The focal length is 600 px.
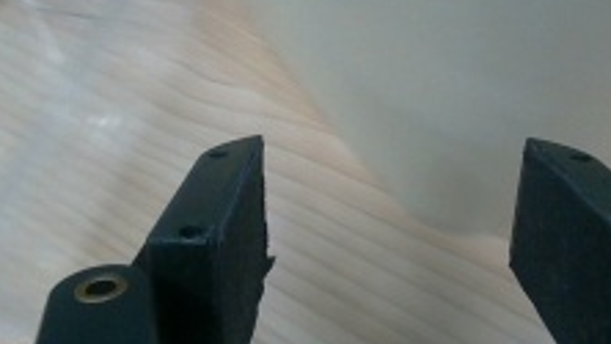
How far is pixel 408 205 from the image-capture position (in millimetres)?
181

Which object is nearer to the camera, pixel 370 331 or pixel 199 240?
pixel 199 240

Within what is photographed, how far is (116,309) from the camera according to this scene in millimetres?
65

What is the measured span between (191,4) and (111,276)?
0.631ft

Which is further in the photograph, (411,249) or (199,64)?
(199,64)

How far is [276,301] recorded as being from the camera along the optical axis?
0.563 ft

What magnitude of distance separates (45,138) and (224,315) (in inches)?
6.26

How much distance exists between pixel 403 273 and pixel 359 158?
4.2cm

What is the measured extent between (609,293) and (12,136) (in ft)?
0.649

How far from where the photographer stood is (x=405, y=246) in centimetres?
17.9

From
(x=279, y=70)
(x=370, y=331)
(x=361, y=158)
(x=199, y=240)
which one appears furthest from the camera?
(x=279, y=70)

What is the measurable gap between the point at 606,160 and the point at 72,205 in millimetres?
173

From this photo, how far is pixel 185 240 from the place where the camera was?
7.0cm

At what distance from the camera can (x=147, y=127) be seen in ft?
0.685

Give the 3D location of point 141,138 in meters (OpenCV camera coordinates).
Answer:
(-0.055, -0.011, 0.207)

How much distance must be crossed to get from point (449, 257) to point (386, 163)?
0.111 feet

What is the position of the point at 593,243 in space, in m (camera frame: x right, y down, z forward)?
(0.037, 0.009, 0.075)

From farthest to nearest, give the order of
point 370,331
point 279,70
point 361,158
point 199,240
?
point 279,70 > point 361,158 > point 370,331 > point 199,240

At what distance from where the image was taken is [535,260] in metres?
0.091

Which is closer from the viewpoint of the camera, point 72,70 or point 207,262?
point 207,262

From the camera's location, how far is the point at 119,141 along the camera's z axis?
0.678ft

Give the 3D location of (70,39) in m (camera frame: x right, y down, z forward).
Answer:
(-0.091, -0.052, 0.236)

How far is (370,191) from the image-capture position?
19.0cm
